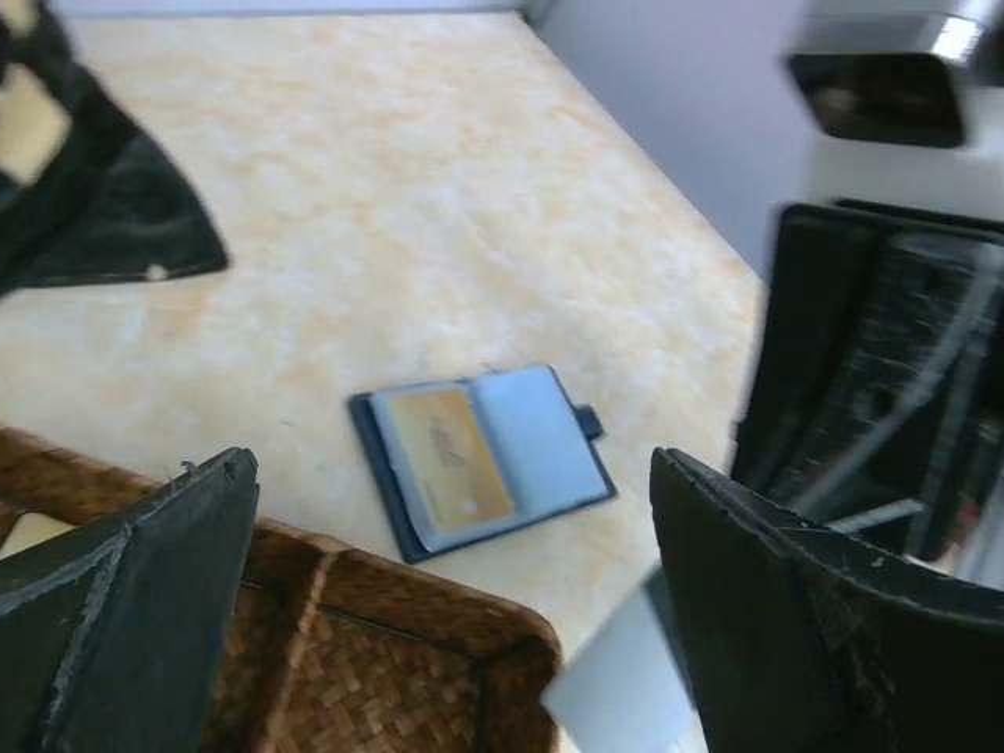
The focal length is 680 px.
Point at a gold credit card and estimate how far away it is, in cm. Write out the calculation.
Pixel: (465, 494)
Opposite edges: (423, 392), (476, 523)
Size in the image = √((476 − 423)² + (523 − 392)²) = 141 px
Actual size ≈ 8.5 cm
Distance = focal length × actual size / size in the image = 680 × 8.5 / 141 = 41.0 cm
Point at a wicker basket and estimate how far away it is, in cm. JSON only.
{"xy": [381, 659], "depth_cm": 32.6}
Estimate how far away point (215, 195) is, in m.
0.443
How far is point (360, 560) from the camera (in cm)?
27.1
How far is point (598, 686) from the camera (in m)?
0.175
